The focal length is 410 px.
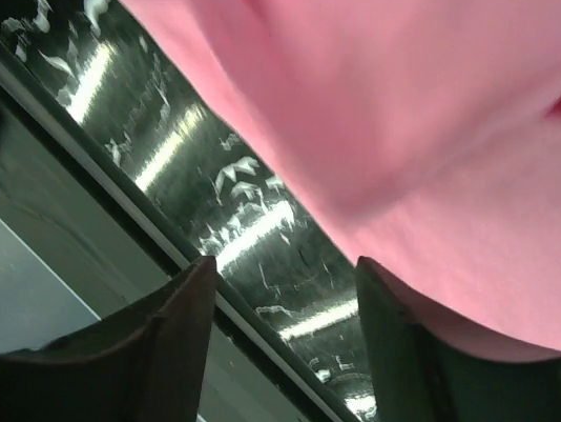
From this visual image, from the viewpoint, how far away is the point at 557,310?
172 mm

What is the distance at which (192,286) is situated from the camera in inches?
4.43

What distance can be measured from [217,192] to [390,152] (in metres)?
0.100

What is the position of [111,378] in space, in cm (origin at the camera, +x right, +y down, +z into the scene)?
(-2.6, 2.5, 6.3)

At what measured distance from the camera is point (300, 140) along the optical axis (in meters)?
0.186

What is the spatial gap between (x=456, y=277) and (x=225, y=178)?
12.5 cm

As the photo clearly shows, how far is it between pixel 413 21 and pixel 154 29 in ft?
0.374

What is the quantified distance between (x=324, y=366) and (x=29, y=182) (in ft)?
0.823

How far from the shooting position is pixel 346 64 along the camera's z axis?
0.526 feet

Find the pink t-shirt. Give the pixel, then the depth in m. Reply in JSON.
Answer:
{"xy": [454, 111], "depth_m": 0.150}

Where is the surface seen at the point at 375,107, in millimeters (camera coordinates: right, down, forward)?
(38, -41, 164)

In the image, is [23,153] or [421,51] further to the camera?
[23,153]

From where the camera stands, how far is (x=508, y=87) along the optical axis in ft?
0.451

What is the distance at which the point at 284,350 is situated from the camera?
0.911ft

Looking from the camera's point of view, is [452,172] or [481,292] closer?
[452,172]

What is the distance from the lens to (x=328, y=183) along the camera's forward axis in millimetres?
190

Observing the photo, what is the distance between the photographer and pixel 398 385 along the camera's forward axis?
93 millimetres

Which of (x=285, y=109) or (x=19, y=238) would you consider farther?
(x=19, y=238)
